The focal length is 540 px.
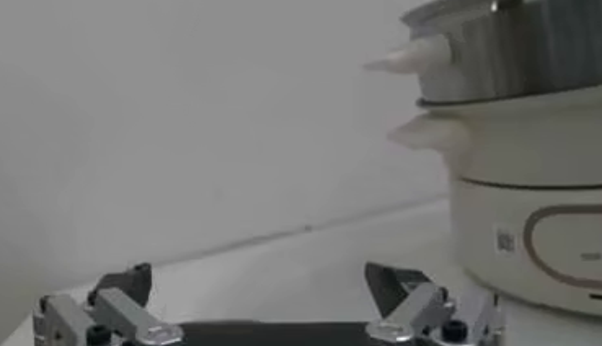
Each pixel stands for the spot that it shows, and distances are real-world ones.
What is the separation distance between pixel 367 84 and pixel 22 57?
45.2 centimetres

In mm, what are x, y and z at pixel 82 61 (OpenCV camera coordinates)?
(-284, -145, 664)

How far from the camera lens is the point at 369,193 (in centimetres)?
73.6

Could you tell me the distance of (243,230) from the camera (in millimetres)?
729

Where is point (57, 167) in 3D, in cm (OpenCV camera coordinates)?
(-32.6, -0.7, 68.5)

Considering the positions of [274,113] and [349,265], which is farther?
[274,113]

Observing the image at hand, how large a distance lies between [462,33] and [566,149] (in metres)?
0.097

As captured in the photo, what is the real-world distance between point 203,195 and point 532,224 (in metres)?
0.451

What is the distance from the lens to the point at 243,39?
0.683 metres

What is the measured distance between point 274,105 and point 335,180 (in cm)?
12.8

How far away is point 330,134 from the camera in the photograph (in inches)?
28.22

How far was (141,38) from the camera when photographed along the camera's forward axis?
26.28 inches

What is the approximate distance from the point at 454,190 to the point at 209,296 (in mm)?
277

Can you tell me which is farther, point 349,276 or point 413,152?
point 413,152

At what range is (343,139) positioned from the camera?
0.720 metres

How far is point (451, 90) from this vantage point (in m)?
0.387

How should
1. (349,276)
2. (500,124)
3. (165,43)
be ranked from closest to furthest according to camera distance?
(500,124) < (349,276) < (165,43)

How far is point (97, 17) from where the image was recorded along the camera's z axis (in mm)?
656

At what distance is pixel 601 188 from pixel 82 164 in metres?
0.586

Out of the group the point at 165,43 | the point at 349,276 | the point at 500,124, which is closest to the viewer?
the point at 500,124

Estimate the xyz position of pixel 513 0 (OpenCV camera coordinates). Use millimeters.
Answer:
(124, -102, 332)

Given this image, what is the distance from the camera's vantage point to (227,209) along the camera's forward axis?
2.366 ft
